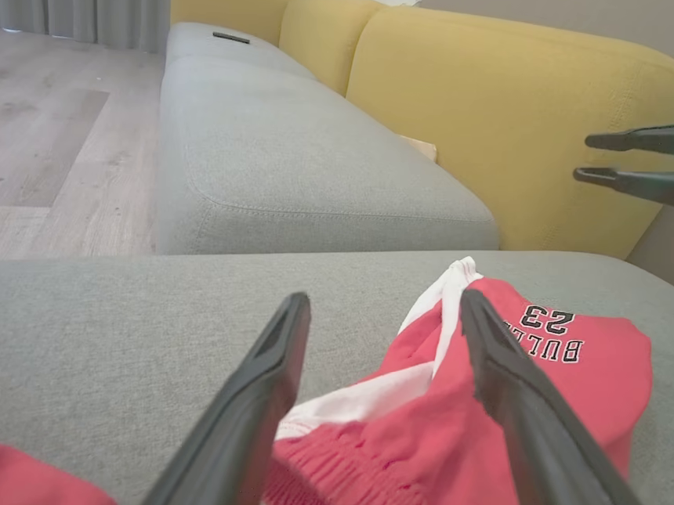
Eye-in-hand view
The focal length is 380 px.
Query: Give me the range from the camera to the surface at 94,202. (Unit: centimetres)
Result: About 107.5 centimetres
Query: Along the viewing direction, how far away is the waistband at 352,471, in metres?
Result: About 0.108 metres
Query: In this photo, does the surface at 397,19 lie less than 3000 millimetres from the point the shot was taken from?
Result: Yes
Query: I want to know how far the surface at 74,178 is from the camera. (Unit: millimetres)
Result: About 1162 millimetres
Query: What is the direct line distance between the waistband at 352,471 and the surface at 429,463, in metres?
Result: About 0.025 metres
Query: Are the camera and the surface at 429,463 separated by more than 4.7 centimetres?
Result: Yes
